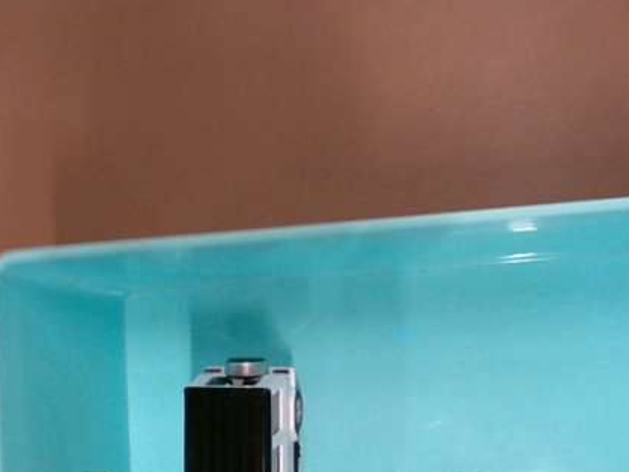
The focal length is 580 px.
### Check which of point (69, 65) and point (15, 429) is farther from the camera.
Point (69, 65).

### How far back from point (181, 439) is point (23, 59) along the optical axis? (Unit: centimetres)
Roughly 4.9 centimetres.

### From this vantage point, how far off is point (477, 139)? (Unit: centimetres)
Roughly 31.9 centimetres.

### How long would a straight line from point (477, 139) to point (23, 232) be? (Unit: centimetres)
Roughly 27.3 centimetres.

